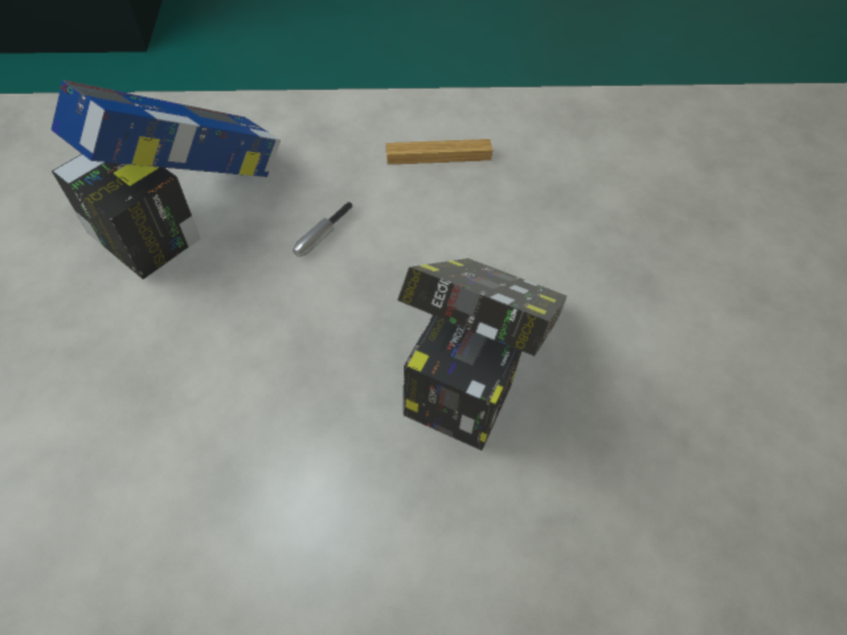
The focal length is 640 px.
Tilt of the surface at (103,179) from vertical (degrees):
90
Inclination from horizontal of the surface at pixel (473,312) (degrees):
45
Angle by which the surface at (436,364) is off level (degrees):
0
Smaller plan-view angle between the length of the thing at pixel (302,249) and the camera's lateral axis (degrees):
54
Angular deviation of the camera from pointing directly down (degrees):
35
